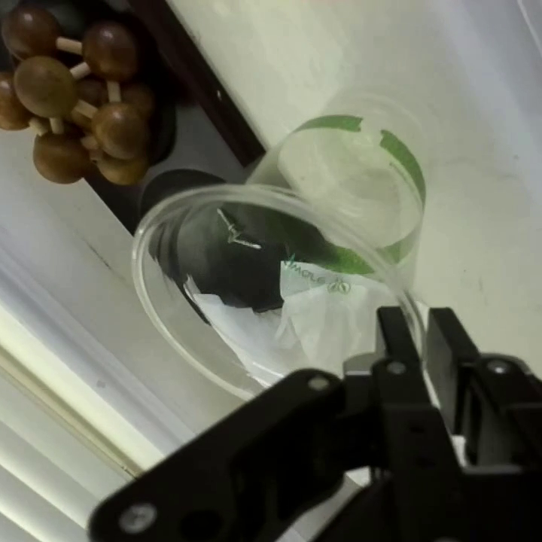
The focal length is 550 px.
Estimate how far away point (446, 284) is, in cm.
27.4
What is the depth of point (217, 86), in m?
0.249
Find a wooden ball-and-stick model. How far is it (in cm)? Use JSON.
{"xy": [40, 96], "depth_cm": 21.8}
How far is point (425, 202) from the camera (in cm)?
24.6
